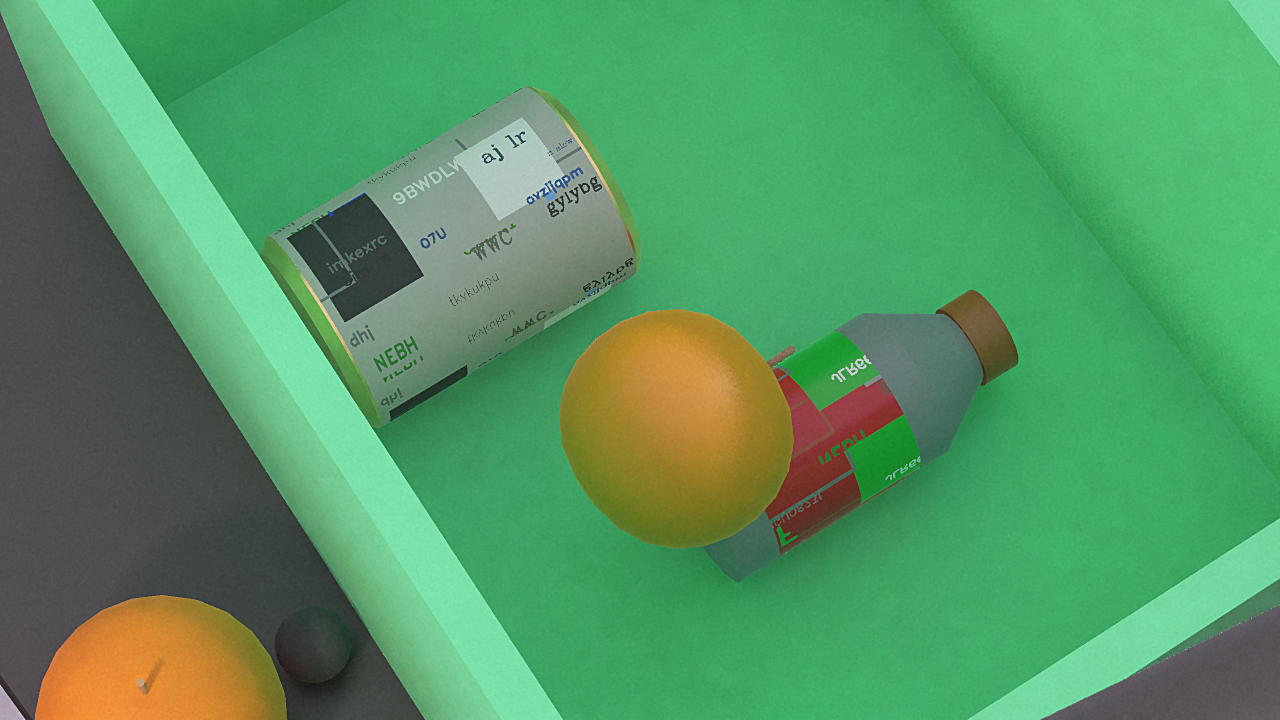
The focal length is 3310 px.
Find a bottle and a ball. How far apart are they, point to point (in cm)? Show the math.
Bottle: pixel (870, 416), depth ~ 107.8 cm
Ball: pixel (313, 644), depth ~ 108.4 cm
Difference across the image ~ 19.7 cm
Depth difference = 108.4 - 107.8 = 0.6 cm
Total distance = sqrt(difference across the image**2 + depth difference**2) = sqrt(19.7**2 + 0.6**2) = 19.7 cm
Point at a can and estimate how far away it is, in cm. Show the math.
Location: (456, 252)
Edges: (401, 158), (514, 346)
Apparent span = sqrt((514 - 401)**2 + (346 - 158)**2) = 219 px
Actual span ~ 7.3 cm
Distance from the camera = focal length * actual span / apparent span = 3310 * 7.3 / 219 = 110.3 cm
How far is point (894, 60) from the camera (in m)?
1.181
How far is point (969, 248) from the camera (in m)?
1.155
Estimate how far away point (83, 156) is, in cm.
109.9
